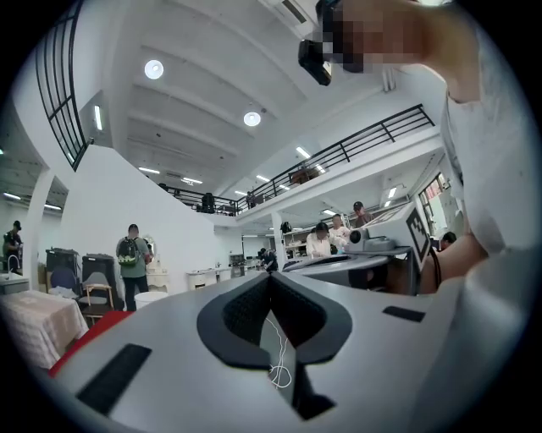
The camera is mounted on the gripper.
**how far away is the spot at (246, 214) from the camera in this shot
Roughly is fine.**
about 468 cm

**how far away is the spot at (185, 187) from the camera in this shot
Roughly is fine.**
about 568 cm

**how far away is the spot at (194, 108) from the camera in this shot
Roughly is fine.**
about 283 cm

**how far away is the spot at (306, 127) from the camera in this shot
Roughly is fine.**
about 354 cm

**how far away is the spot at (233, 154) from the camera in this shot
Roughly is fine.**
about 476 cm

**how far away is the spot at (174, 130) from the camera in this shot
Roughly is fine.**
about 317 cm

